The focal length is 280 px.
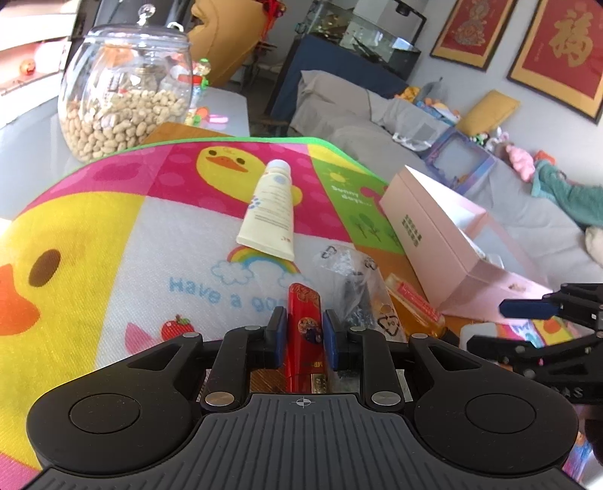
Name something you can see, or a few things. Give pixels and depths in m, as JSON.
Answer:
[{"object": "colourful duck mat", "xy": [113, 234], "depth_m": 0.157}, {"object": "cream tube", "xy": [270, 211], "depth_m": 0.232}, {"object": "open pink box", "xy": [433, 234], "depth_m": 0.265}, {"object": "grey sofa", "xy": [377, 113], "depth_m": 1.900}, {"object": "red box", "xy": [304, 320], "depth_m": 0.135}, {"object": "orange bottle", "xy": [417, 305], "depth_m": 0.191}]

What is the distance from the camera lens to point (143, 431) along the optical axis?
43mm

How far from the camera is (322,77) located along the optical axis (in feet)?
5.785

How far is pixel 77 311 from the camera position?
0.111 meters

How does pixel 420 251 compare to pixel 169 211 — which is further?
pixel 420 251

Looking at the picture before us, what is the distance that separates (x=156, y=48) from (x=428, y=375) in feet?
1.808

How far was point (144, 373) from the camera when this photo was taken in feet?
0.207

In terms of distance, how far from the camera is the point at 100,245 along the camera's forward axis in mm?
147

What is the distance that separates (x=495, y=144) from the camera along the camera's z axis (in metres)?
1.111

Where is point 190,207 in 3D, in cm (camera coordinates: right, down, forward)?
(-8.8, -3.2, 21.0)

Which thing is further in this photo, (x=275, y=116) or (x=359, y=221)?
(x=275, y=116)

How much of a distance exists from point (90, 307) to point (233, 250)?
4.15 inches

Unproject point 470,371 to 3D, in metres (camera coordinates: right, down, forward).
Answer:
(0.048, 0.035, 0.064)

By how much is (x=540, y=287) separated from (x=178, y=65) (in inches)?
26.50

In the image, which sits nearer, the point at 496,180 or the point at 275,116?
the point at 496,180

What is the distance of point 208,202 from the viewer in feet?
0.738

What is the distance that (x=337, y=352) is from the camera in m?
0.096

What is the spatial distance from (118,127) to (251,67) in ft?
12.231
